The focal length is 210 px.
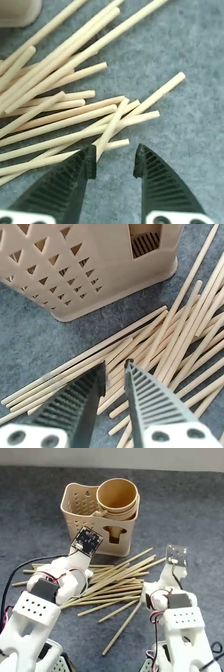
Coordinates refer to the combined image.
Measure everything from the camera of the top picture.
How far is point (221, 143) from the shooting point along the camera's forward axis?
0.480 feet

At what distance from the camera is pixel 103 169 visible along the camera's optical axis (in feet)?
0.513

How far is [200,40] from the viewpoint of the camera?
0.147 m

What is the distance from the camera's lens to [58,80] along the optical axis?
15.1 cm

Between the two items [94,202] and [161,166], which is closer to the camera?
[161,166]

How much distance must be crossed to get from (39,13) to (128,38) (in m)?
0.071

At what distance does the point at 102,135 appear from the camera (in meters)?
0.150

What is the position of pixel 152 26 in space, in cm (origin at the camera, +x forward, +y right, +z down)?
(15.1, 2.9, -6.1)

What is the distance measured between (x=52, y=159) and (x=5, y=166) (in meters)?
0.040

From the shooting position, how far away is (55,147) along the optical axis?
15.7 centimetres

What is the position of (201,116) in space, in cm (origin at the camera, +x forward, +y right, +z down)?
(14.7, 6.2, 0.3)

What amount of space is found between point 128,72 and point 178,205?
97 millimetres

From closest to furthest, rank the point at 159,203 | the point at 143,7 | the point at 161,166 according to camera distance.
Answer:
the point at 159,203
the point at 161,166
the point at 143,7

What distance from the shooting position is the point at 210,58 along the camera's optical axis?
14.6cm

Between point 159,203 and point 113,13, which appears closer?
point 159,203

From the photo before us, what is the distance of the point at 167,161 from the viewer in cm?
15.1

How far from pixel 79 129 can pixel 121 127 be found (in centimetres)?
3.2
